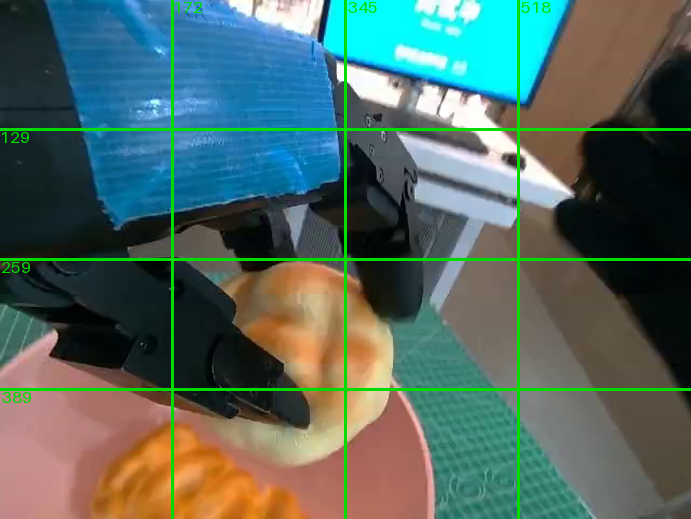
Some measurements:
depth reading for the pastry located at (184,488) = 0.193 m
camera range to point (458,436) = 0.336 m
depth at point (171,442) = 0.217 m
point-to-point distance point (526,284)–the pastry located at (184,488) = 2.167 m
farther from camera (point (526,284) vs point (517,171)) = point (526,284)
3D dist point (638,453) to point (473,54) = 1.319 m
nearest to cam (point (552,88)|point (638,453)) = point (638,453)
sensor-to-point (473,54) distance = 1.021 m
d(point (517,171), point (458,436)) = 0.838 m
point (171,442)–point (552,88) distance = 3.386 m
